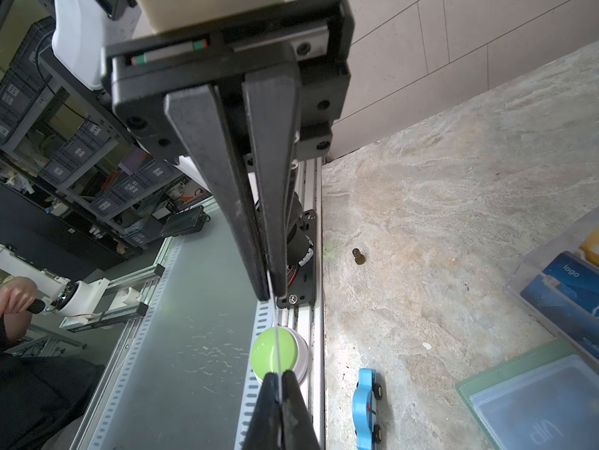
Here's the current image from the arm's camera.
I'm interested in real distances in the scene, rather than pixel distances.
(1) Any idea how far the spot at pixel column 209, row 335 is from the spot at pixel column 463, row 402?
Solution: Roughly 0.401 m
(2) distance from the spot at pixel column 459, row 116 to the spot at pixel column 43, row 186?
Solution: Roughly 3.304 m
(3) distance from camera to the spot at pixel column 209, row 335?
Solution: Roughly 0.467 m
(4) how far between the spot at pixel column 35, row 164 and the spot at pixel column 390, row 88
Solution: Roughly 3.100 m
(5) How far from the camera would you say the spot at pixel column 459, row 116 is?
Solution: Roughly 0.506 m
